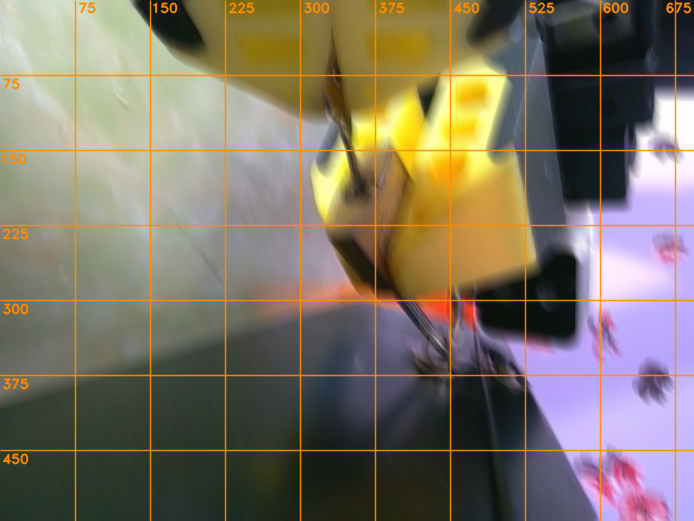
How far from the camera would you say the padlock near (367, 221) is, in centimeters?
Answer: 9.4
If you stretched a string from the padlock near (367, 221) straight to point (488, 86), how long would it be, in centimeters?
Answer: 4.9
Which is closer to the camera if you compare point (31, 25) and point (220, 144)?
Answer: point (31, 25)
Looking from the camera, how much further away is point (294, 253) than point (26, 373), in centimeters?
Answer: 15.9
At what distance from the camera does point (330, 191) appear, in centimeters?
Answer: 11.8
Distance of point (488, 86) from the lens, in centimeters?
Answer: 10.6
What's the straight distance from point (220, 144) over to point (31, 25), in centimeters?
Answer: 8.3
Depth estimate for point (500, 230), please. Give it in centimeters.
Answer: 10.0
